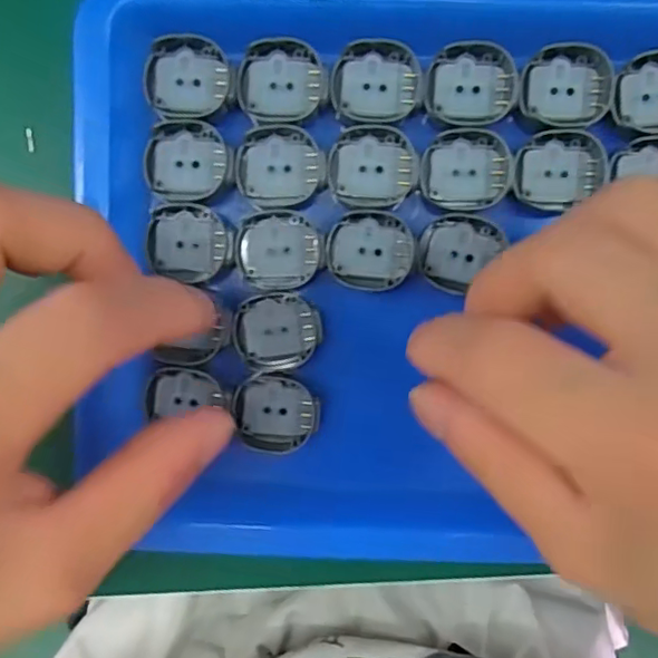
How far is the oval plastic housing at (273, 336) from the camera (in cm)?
21.2
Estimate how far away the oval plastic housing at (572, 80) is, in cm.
20.4
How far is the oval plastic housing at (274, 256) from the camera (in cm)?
21.0
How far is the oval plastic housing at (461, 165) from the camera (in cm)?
20.7
